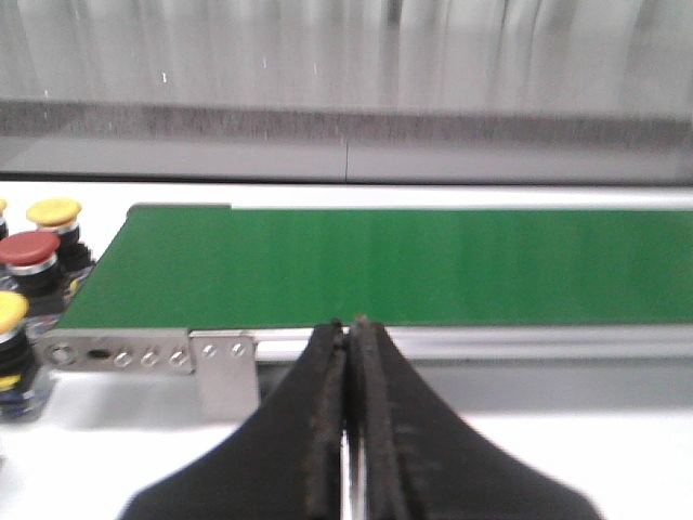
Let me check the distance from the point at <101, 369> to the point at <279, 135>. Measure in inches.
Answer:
About 13.7 in, straight-line.
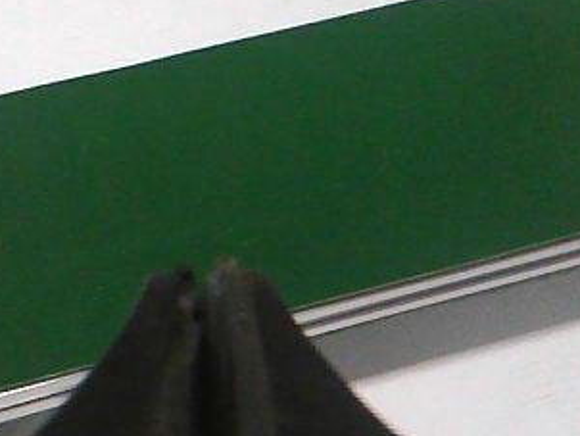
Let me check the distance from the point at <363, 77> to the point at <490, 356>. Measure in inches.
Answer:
About 5.3 in, straight-line.
